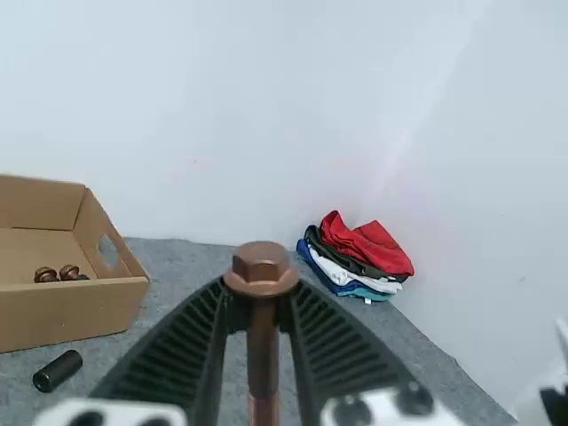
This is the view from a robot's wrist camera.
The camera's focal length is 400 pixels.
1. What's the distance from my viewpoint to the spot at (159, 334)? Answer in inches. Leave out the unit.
3.7
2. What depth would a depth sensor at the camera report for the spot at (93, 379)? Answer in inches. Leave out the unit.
13.5
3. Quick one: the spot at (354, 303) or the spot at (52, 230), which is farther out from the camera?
spot at (354, 303)
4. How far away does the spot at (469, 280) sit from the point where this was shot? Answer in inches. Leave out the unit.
26.7
